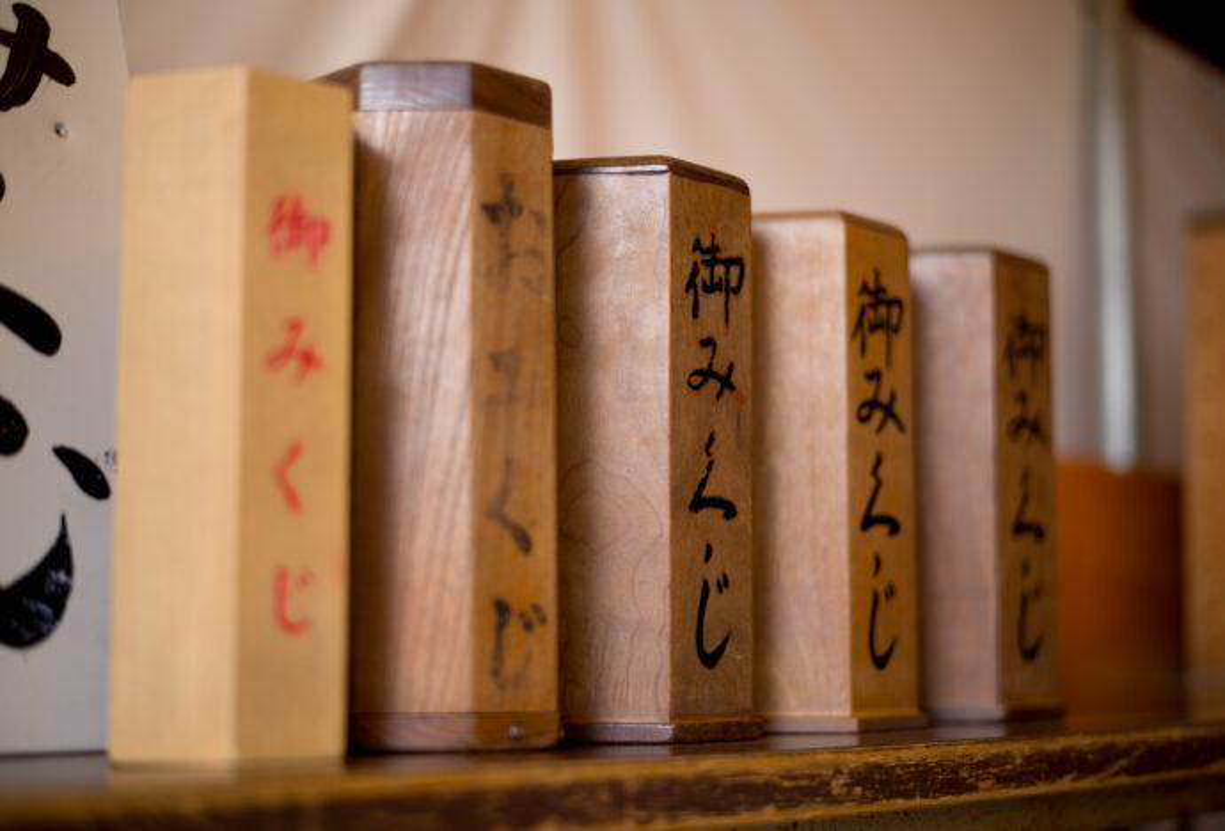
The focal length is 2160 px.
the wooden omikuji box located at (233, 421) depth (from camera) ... 89.5 centimeters.
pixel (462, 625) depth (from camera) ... 96.4 centimeters.
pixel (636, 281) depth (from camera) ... 108.5 centimeters.
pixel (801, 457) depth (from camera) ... 119.1 centimeters.
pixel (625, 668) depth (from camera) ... 106.1 centimeters.
